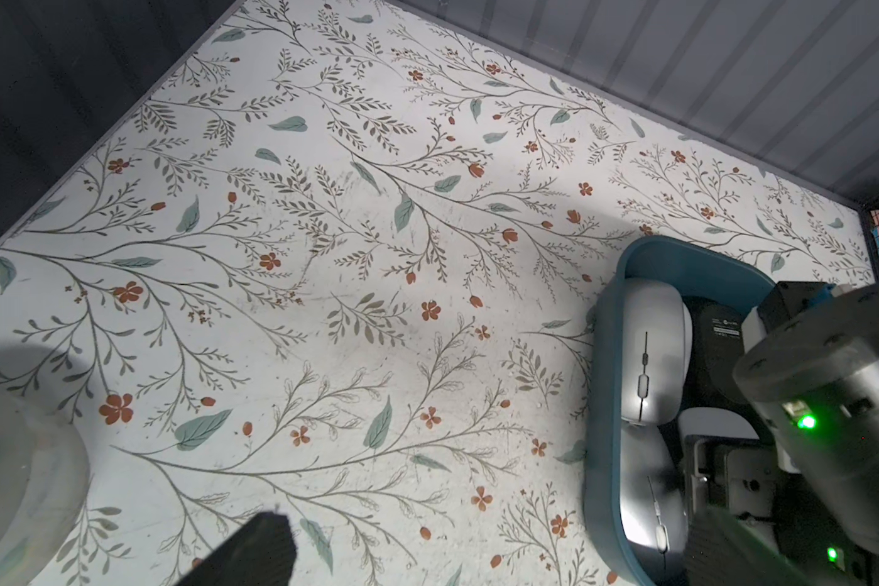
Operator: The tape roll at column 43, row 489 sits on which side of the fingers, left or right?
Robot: left
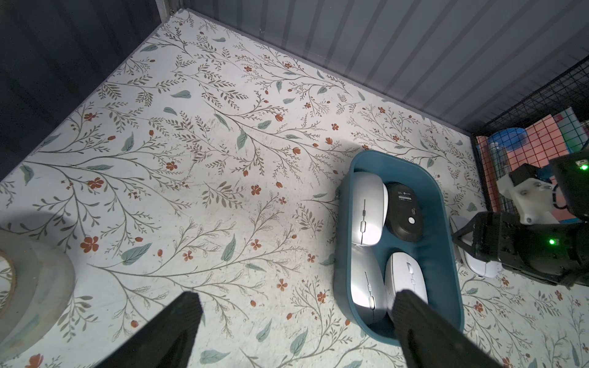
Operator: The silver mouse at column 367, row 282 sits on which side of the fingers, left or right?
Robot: right
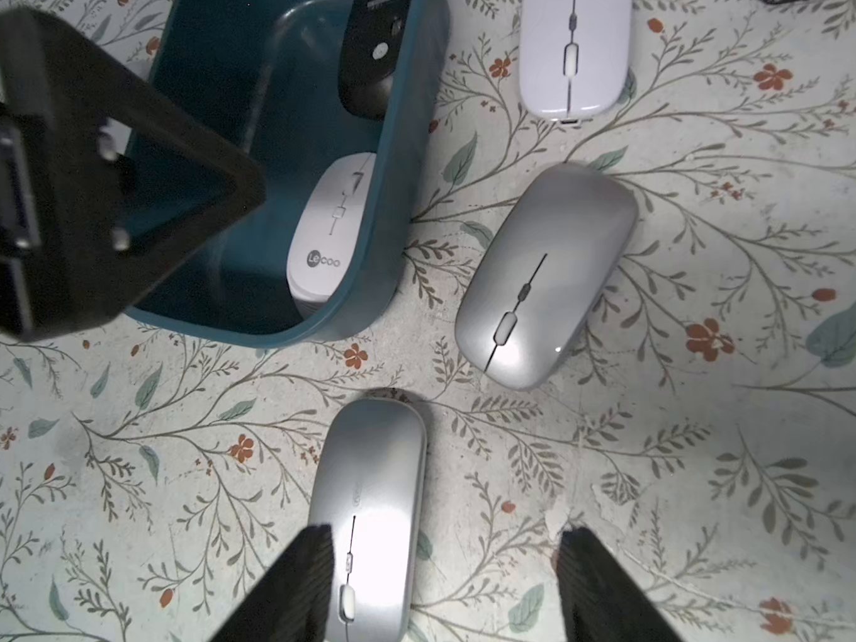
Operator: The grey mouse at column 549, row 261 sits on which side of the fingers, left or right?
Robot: right
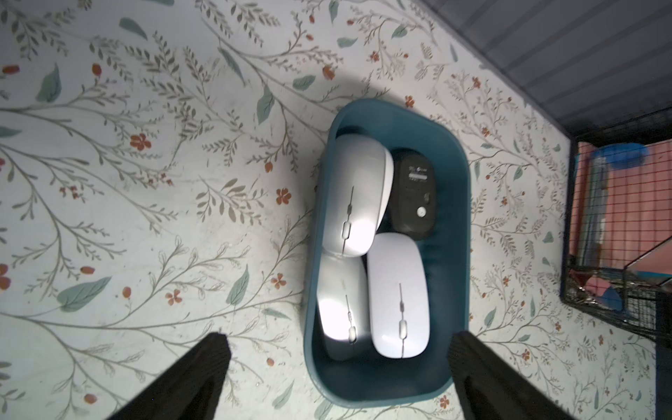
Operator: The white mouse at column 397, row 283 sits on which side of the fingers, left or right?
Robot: right
